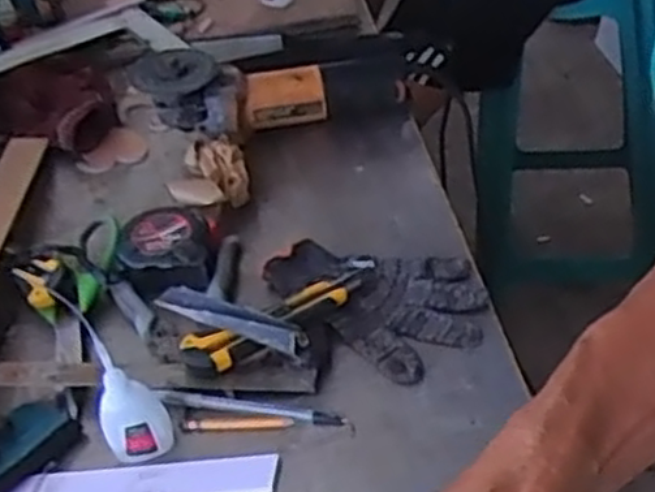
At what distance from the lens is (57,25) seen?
1.18 metres

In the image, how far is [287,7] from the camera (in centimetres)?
122.1

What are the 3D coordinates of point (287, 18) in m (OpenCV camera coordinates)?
(-0.047, -0.287, 1.201)

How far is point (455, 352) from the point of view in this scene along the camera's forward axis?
0.73 metres

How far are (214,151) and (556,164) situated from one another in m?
1.11

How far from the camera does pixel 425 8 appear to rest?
1274mm

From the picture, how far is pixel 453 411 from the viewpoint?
0.68 m

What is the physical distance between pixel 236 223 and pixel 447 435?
1.046 feet

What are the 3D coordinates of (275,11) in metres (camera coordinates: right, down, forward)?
(-0.063, -0.300, 1.219)

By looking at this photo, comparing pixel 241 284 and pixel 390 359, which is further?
pixel 241 284

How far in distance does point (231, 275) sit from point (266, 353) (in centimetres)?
11.5

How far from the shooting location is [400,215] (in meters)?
0.87

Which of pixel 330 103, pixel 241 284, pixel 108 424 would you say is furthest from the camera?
pixel 330 103

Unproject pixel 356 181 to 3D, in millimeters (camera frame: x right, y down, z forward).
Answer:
(30, -63, 925)

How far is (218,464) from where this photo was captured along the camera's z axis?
2.222 ft

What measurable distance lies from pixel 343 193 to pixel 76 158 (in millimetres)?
295

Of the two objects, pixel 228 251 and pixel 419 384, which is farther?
pixel 228 251

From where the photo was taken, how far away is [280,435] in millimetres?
694

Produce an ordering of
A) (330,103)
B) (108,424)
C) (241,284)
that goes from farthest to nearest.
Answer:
(330,103), (241,284), (108,424)

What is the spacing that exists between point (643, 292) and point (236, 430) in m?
0.41

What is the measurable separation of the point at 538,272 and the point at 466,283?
0.93m

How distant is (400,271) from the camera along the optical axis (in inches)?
31.65
